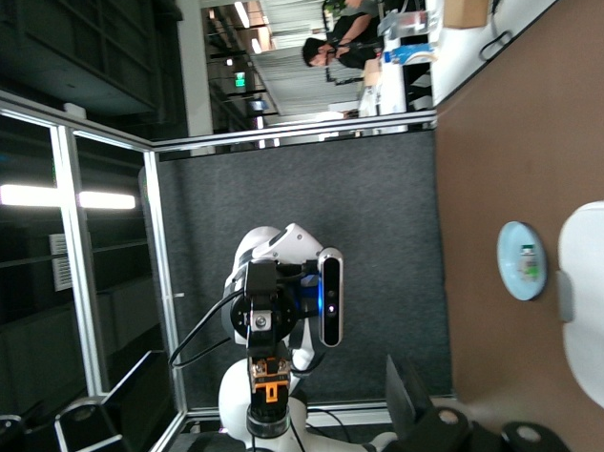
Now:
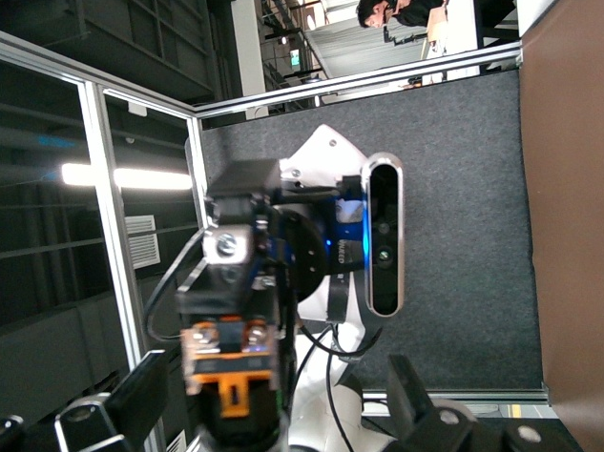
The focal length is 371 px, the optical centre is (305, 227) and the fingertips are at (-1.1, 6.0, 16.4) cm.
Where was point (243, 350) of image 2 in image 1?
[277, 372]
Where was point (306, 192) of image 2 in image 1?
[286, 274]
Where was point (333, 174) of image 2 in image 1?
[299, 256]
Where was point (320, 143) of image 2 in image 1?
[291, 237]
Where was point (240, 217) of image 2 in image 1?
[265, 306]
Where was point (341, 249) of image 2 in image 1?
[304, 302]
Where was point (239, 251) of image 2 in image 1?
[267, 324]
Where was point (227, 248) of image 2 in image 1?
[261, 323]
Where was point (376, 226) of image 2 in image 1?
[327, 293]
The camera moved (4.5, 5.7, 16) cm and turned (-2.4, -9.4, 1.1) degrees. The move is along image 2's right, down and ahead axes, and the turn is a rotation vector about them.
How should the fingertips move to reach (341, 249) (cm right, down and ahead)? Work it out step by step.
Match in image 1: (304, 302)
Lens distortion: small
Corrected for the turn = (304, 302) rotated by (2.4, 9.4, -1.1) degrees = (366, 286)
Shift in y = 286 - 249 = 37 px
Pixels from centre = 286 - 227 = 59 px
Depth = (focal length * move down - pixels from centre * move ahead) / shift = (371 * 5.7 - 59 * 16) / 37 = (2114.7 - 944) / 37 = 1170.7 / 37 = 31.6 cm
Right of the camera = (x - centre x) * depth / focal length = (341 - 305) * 31.6 / 371 = 3.1 cm
Down from the camera = (y - centre y) * depth / focal length = (249 - 227) * 31.6 / 371 = 1.9 cm
From the fingertips = (right, down, depth) - fingertips = (3.1, 1.9, 31.6) - (-1.1, 6.0, 16.4) = (4.2, -4.1, 15.2) cm
Would closing now pinch that exact spot? no
